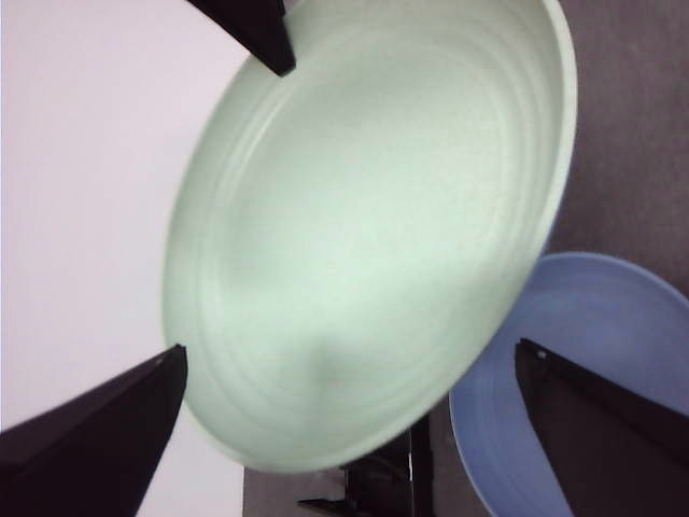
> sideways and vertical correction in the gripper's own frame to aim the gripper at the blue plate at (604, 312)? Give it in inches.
7 in right, then 3 in down.
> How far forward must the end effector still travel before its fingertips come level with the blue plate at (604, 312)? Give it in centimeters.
17 cm.
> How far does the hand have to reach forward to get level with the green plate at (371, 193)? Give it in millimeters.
90 mm.
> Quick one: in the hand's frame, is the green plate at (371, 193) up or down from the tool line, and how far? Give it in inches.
1 in up.
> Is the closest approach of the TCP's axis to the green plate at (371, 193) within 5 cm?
Yes.
